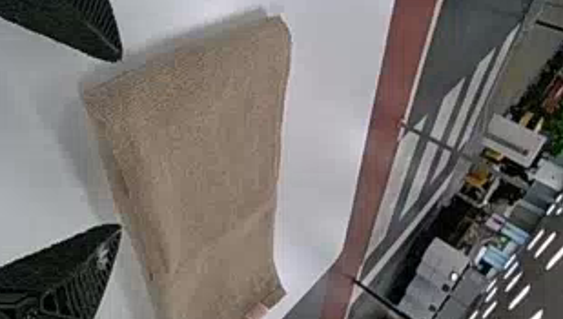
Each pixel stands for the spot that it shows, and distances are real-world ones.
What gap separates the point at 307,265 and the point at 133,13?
59.8 centimetres

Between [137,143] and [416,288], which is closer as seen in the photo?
[137,143]

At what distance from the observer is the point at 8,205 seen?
9.05 inches

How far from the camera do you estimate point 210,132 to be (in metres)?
0.299

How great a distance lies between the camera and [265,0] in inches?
12.14

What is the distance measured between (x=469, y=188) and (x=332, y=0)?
29.297ft

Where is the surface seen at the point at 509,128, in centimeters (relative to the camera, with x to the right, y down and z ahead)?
(382.7, -52.7, 670.7)

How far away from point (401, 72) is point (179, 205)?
2.987 meters

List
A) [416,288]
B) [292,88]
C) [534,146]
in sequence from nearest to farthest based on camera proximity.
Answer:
[292,88], [534,146], [416,288]

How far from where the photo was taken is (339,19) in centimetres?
40.7

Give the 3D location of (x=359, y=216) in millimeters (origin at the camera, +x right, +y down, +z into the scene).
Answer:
(791, 571, 4073)

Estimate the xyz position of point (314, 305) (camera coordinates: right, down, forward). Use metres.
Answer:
(0.355, 1.604, 4.427)

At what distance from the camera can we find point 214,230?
373mm

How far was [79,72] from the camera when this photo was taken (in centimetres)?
22.2

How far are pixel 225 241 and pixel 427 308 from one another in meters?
9.116

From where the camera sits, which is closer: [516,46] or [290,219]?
[290,219]

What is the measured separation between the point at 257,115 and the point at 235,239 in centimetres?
14.9

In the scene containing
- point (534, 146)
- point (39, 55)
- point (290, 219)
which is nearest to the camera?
point (39, 55)

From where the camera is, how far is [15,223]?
240 mm

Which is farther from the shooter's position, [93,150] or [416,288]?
[416,288]

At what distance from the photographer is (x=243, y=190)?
379mm

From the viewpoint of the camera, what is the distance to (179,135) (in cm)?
27.3

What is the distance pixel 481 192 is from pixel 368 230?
15.617 ft
